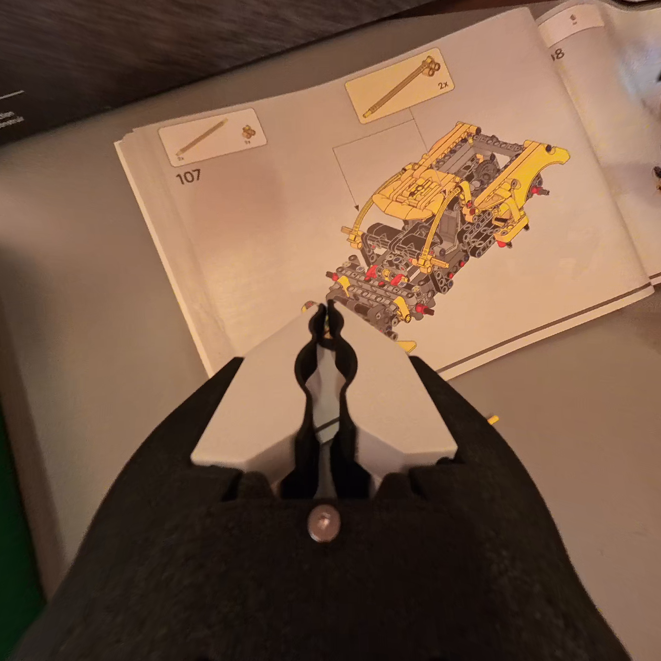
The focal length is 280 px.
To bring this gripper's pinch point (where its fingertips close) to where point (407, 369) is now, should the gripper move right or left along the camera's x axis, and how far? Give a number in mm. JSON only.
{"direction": "right", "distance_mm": 25}

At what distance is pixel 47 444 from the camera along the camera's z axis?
13.2 centimetres

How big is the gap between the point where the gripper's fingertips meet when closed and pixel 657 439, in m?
0.237

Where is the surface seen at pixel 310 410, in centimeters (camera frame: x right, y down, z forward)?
(-0.5, 2.2, 7.6)

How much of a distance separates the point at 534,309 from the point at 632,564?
172mm

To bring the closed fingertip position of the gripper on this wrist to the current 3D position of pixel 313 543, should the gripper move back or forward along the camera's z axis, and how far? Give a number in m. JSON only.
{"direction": "back", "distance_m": 0.105}

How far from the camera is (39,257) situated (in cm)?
13.9

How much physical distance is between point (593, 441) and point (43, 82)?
1.158 feet

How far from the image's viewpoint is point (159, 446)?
67 millimetres

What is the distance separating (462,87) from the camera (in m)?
0.175

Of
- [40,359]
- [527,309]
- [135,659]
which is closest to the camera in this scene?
[135,659]

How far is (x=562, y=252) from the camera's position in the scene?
0.169 m

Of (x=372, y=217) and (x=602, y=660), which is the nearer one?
(x=602, y=660)

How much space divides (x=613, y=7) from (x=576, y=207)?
6.67 inches

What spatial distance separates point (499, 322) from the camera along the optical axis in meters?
0.165

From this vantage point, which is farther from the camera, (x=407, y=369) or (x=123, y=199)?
(x=123, y=199)

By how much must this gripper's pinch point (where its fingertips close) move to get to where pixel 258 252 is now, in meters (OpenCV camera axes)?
(-0.040, -0.029, 0.001)

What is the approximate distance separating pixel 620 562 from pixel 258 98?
1.175ft

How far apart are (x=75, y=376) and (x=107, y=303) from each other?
0.038m

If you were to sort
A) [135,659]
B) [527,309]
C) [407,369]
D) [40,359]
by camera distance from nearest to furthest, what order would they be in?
[135,659]
[407,369]
[40,359]
[527,309]

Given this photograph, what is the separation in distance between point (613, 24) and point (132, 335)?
37.7 cm

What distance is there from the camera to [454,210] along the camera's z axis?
168mm

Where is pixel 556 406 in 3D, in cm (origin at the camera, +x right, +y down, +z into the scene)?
(14.4, 4.8, 17.6)

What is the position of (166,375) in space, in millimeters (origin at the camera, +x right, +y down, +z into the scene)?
(-84, 23, 143)

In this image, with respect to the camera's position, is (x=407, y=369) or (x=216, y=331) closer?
(x=407, y=369)

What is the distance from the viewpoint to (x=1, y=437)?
0.126m

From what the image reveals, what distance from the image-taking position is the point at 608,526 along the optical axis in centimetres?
17.3
